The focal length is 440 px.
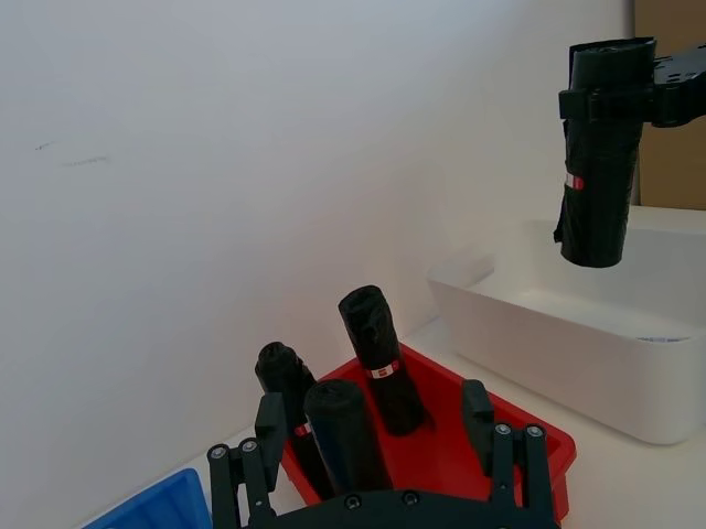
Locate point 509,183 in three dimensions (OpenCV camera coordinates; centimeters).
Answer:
(24.3, -11.8, 68.5)

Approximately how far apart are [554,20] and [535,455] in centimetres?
72.4

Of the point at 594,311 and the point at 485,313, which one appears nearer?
the point at 485,313

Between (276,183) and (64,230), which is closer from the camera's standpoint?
(64,230)

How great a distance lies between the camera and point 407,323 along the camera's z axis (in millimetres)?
639

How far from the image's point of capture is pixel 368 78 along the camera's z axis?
1.762 ft

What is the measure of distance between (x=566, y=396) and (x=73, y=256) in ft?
1.62

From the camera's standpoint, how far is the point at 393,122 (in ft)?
1.85

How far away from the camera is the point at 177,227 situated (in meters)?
0.46

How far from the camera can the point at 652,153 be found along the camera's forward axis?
2.573 ft

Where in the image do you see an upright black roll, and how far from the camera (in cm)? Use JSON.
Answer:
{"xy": [344, 435], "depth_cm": 27.6}

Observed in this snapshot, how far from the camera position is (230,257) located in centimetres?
49.5

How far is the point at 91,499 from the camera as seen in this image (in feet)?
1.54

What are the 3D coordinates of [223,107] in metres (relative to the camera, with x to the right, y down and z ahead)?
(-0.141, -0.161, 0.463)

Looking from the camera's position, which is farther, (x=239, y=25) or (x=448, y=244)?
(x=448, y=244)

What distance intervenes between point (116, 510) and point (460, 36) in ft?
2.18

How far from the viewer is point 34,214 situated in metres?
0.40

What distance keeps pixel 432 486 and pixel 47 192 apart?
0.45 m
